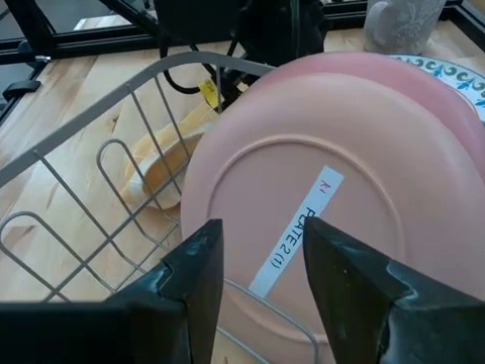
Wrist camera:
* **L/R of the pink plate @ (388,71) w.r.t. gripper:** Right
* **the patterned plate @ (480,92) offset from the gripper tips along pointing direction:** 285 millimetres
* **sideways alignment to the patterned plate @ (480,92):** Right 270 millimetres
* **the pink plate @ (388,71) camera range:** 185 millimetres
